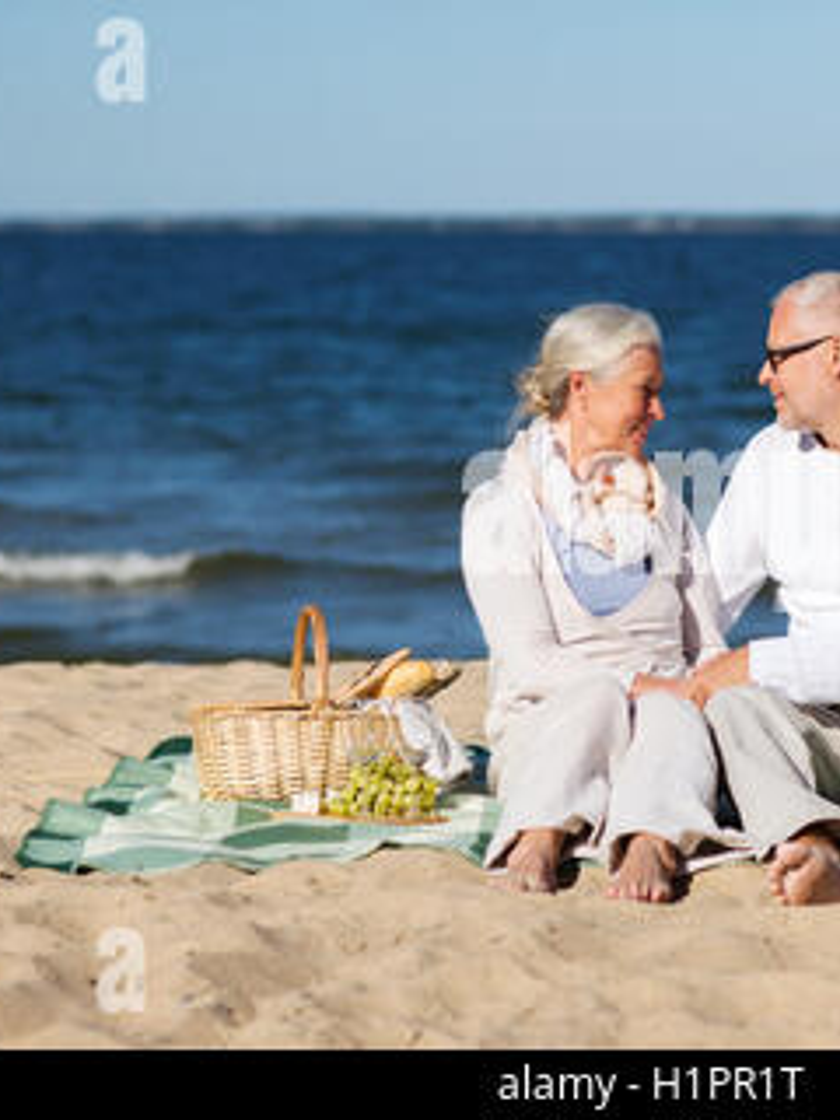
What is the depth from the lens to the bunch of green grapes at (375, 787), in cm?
541.4
